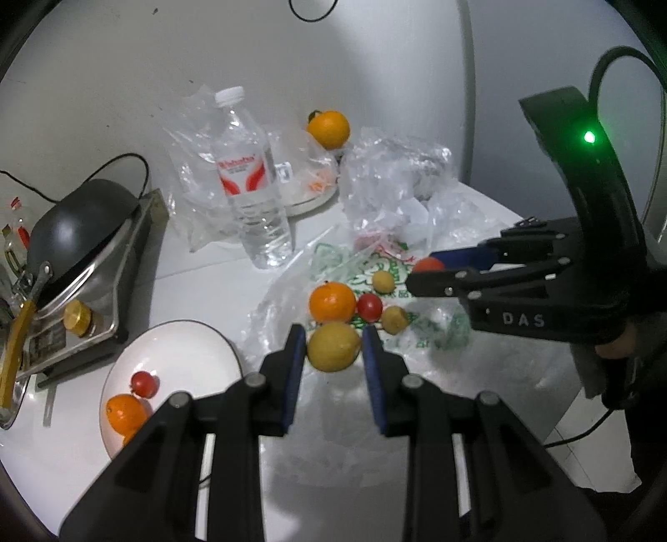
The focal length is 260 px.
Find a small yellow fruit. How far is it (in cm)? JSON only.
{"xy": [394, 320], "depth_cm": 22.5}
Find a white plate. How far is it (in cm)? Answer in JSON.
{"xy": [191, 358], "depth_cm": 22.0}
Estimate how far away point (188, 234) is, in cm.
37.6
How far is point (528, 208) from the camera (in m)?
0.46
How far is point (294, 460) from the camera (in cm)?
15.1
